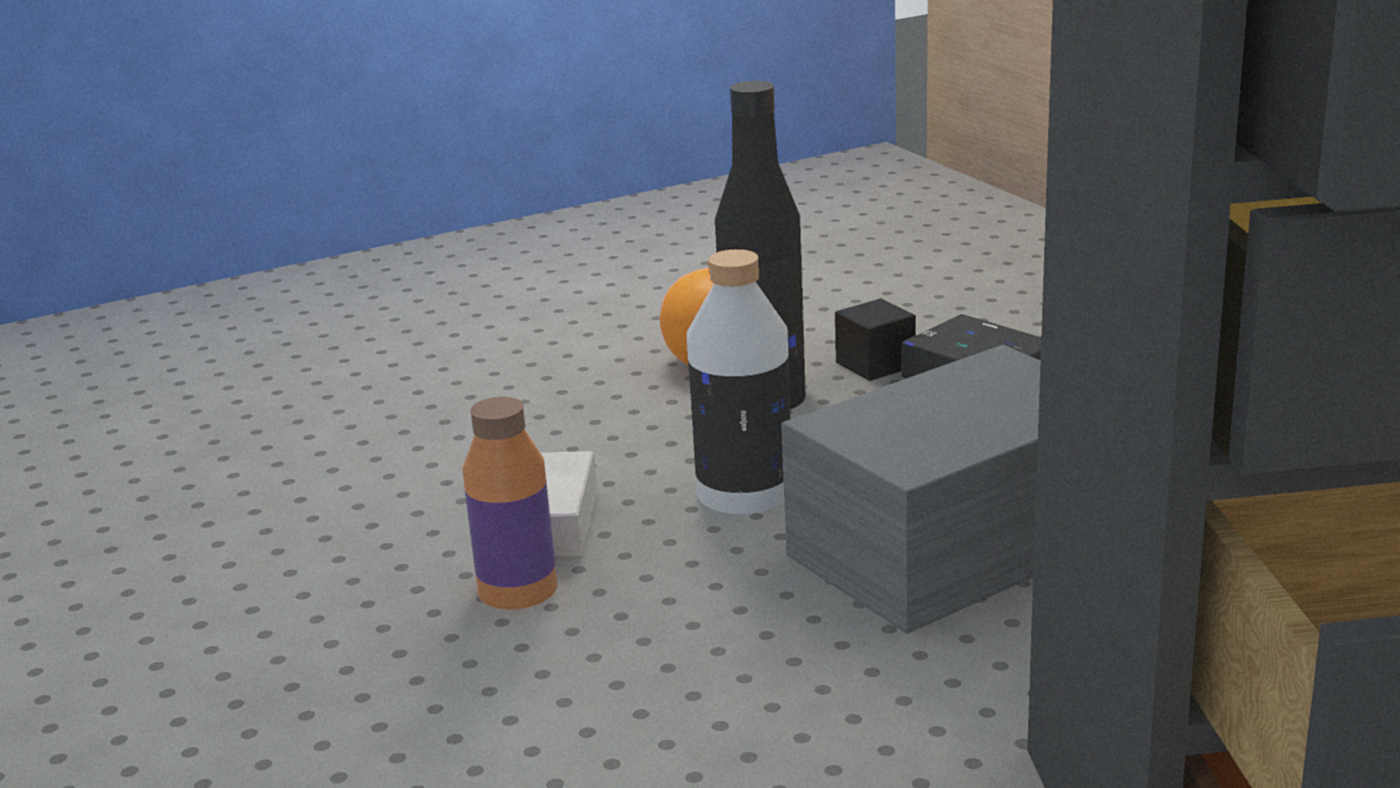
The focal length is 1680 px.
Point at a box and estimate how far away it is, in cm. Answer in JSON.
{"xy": [919, 488], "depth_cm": 89.9}
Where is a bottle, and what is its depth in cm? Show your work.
Position in the image: (508, 508)
Opposite edges: (495, 397), (519, 608)
Size in pixels = √((519 − 495)² + (608 − 397)²) = 212 px
Actual size ≈ 12.6 cm
Depth = focal length × actual size ÷ size in pixels = 1680 × 12.6 ÷ 212 = 99.8 cm
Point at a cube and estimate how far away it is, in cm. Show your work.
Position in the image: (872, 338)
Opposite edges: (835, 340), (906, 339)
Size in pixels = √((906 − 835)² + (340 − 339)²) = 71 px
Actual size ≈ 5.4 cm
Depth = focal length × actual size ÷ size in pixels = 1680 × 5.4 ÷ 71 = 127.8 cm
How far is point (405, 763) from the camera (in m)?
0.850
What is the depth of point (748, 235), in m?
1.144
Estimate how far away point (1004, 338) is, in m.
1.228
